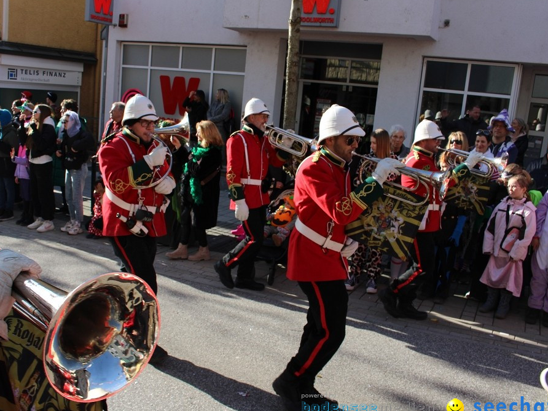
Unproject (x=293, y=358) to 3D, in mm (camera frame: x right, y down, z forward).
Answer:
(140, 1077, 3888)

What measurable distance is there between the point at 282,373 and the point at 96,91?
15.3 meters

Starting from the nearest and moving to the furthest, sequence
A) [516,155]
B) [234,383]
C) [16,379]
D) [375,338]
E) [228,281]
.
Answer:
[16,379] → [234,383] → [375,338] → [228,281] → [516,155]

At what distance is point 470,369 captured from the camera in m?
4.75

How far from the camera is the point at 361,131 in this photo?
13.0 feet

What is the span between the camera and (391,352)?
494 centimetres

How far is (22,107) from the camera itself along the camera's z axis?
9.47 meters

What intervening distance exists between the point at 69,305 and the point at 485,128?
31.9ft

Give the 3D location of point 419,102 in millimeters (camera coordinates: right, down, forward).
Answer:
(2983, -2122, 11405)

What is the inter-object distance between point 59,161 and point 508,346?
7.95 m

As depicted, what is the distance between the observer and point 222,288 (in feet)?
20.9

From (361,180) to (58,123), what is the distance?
556cm

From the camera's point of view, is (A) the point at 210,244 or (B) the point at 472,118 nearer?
(A) the point at 210,244

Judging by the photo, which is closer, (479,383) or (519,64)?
(479,383)

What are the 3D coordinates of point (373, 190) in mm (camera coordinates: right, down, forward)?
(677, -105, 3787)

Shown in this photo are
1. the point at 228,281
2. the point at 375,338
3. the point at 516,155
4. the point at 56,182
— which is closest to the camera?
the point at 375,338

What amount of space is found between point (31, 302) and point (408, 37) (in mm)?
10716

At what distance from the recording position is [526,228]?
590 centimetres

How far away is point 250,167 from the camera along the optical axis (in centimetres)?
621

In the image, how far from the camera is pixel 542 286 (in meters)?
6.00

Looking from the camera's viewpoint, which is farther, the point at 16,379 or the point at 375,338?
the point at 375,338

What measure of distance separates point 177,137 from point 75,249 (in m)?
2.60

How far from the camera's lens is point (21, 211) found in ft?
32.0
